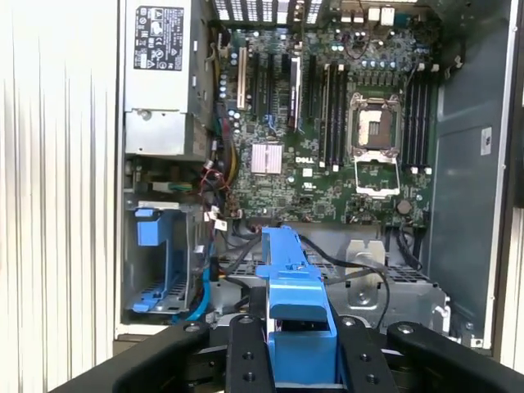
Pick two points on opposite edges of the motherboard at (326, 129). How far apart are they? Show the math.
Physical span ≈ 29.3 cm
Endpoints: (323, 221), (330, 23)
Apparent span = √((330 − 323)² + (221 − 23)²) = 198 px
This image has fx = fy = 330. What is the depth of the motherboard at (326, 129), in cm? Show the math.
Distance = focal length × physical span / apparent span = 330 × 29.3 / 198 = 48.8 cm
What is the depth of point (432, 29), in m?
0.474
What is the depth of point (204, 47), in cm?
41.0
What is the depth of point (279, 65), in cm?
48.1
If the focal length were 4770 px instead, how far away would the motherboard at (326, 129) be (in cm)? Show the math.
Distance = focal length × physical span / apparent span = 4770 × 29.3 / 198 = 705.9 cm
